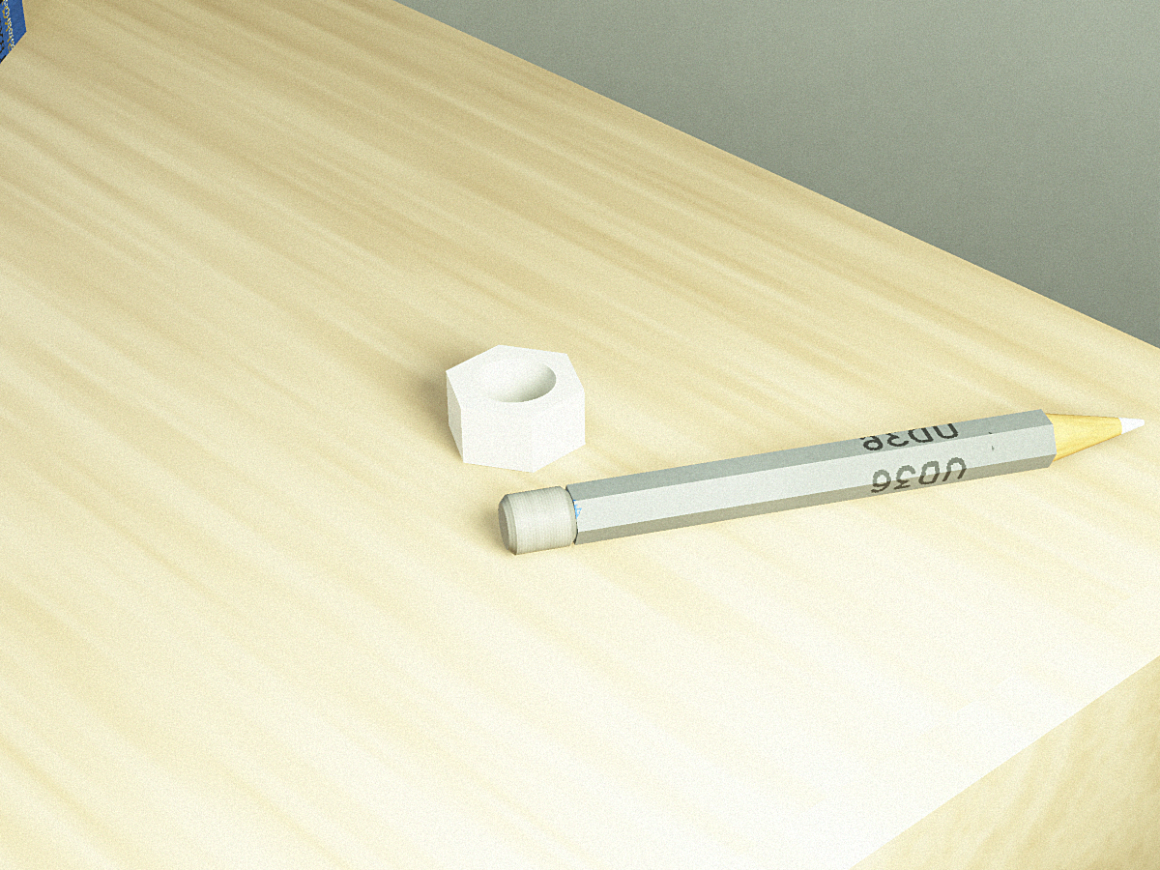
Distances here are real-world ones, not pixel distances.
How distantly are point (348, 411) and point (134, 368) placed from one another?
39 millimetres

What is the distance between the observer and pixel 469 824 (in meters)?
0.33

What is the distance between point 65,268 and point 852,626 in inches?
6.55

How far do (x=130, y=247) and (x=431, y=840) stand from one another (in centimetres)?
16.8

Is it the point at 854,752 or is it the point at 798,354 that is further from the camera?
the point at 798,354

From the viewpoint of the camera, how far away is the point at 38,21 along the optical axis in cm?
54.5

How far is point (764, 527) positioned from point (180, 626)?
8.6cm

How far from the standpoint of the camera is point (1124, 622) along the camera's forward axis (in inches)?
14.33

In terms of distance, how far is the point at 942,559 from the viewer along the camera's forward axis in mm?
378

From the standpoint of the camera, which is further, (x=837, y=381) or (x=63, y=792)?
(x=837, y=381)

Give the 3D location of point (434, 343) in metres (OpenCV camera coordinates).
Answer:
(-0.024, -0.015, 0.432)

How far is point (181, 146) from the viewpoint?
0.49 meters

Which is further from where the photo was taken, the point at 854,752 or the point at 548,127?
the point at 548,127

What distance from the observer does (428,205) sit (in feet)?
1.55

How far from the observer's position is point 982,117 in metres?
1.00

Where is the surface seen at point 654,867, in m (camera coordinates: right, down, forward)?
(0.009, 0.054, 0.324)

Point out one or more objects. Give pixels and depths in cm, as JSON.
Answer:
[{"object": "pencil", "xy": [796, 478], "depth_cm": 38.4}]

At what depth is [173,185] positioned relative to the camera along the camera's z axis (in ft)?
1.58
